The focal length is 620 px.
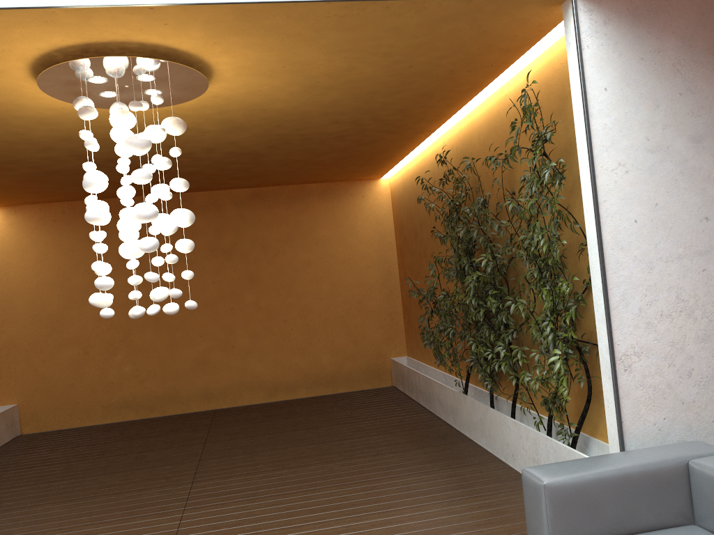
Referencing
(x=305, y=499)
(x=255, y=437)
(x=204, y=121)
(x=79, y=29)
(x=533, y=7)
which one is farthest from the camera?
(x=255, y=437)

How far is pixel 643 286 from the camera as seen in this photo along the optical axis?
334cm

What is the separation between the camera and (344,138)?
20.4 feet

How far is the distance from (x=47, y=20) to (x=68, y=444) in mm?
5543

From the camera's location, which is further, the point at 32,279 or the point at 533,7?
the point at 32,279

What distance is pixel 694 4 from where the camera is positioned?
11.3ft

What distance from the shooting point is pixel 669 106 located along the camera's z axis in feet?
11.2

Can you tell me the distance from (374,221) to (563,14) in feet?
18.4

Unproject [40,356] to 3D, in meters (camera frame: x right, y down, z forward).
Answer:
(-4.17, 1.17, 8.13)

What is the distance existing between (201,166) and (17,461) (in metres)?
3.72

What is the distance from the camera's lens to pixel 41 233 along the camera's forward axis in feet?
26.9

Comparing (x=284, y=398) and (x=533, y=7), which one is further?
(x=284, y=398)

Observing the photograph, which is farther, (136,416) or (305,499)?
(136,416)

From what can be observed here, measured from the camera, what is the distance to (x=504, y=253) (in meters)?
4.82

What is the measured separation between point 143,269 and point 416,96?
5.00m

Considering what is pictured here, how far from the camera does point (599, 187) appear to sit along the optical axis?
130 inches

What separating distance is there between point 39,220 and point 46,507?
4.46m

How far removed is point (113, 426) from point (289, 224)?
3.51 metres

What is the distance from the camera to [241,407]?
27.3ft

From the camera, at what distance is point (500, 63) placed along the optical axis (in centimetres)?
437

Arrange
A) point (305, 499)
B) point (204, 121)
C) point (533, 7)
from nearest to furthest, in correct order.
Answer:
point (533, 7) → point (305, 499) → point (204, 121)

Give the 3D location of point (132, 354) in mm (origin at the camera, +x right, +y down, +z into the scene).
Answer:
(-3028, 1169, 8328)

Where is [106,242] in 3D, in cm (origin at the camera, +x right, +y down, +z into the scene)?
(-337, -34, 832)
